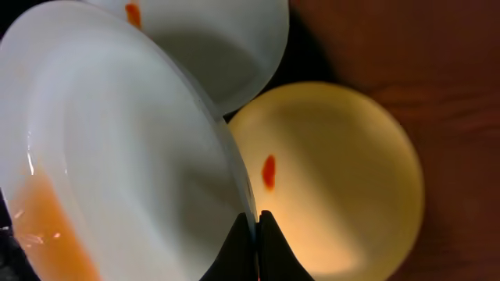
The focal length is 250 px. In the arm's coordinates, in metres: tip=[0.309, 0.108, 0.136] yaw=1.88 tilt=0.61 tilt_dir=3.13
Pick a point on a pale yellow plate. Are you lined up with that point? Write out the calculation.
Pale yellow plate: pixel (336, 179)
Where the gripper would land if lowered vertically: (215, 201)
Gap right in the image: about 0.116 m
Gap up in the image: about 0.019 m
Image right, in the arm's axes = (cos(yaw), sin(yaw)) = (cos(1.88), sin(1.88)) = (-0.304, 0.953)
Image up, in the arm's axes = (-sin(yaw), cos(yaw)) = (-0.953, -0.304)
Move = gap right * image right + gap up * image up = 0.116 * (-0.304, 0.953) + 0.019 * (-0.953, -0.304) = (-0.053, 0.105) m
New position = tip + move = (0.309, 0.108) + (-0.053, 0.105) = (0.256, 0.213) m
Distance to move = sqrt((-0.053)^2 + 0.105^2) = 0.118 m
Lined up (within 0.02 m)? 0.118 >= 0.02, so no
